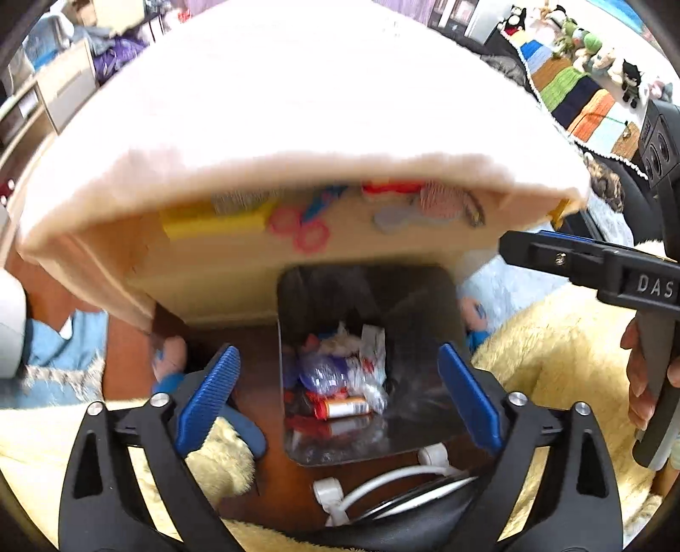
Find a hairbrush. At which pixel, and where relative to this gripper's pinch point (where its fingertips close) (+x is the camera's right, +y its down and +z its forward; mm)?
(425,204), offset (104, -120, 171)

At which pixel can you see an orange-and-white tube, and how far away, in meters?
(344,409), 0.375 meters

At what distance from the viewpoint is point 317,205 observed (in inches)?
11.10

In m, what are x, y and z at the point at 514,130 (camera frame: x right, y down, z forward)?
(0.147, -0.121, 0.162)

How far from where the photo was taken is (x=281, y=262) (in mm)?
256

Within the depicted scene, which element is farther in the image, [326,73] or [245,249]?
[245,249]

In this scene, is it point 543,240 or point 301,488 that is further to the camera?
point 301,488

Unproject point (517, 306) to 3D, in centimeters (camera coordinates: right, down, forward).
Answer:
(44.8, 8.3, 55.0)

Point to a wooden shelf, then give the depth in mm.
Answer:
[238,271], 256 mm

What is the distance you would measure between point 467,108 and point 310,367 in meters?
0.392

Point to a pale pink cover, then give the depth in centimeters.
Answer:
(318, 105), 12.1 centimeters

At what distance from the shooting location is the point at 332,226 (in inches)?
10.99

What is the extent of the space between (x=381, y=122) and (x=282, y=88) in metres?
0.064

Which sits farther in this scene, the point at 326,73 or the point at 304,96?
the point at 326,73

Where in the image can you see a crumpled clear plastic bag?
[327, 373]

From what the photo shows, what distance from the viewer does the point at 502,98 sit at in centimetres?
20.8

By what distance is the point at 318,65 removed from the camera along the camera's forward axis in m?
0.155

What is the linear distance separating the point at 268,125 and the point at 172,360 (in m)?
0.349

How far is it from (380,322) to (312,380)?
15.4 centimetres

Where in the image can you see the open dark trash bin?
(425, 305)

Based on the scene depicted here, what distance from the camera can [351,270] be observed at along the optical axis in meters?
0.287

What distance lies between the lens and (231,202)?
0.731ft

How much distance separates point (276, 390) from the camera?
0.399 metres
